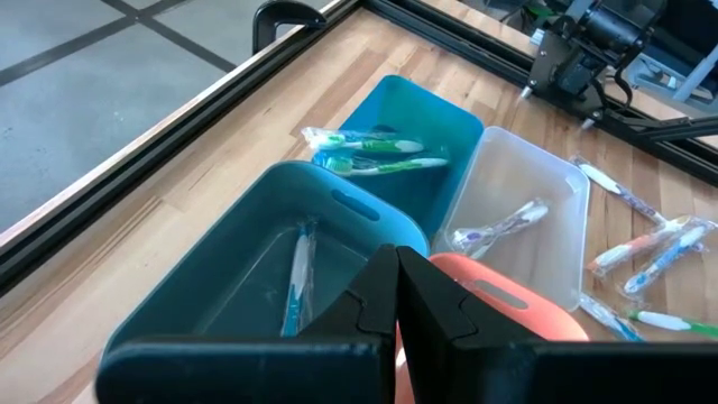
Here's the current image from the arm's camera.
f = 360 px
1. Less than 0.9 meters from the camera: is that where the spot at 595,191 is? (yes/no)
Yes
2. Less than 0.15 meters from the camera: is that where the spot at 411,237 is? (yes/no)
No
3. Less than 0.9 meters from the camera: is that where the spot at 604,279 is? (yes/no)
Yes
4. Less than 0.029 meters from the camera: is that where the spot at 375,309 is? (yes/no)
No
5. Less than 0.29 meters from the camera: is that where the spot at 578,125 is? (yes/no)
No
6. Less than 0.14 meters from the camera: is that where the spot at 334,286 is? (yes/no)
No
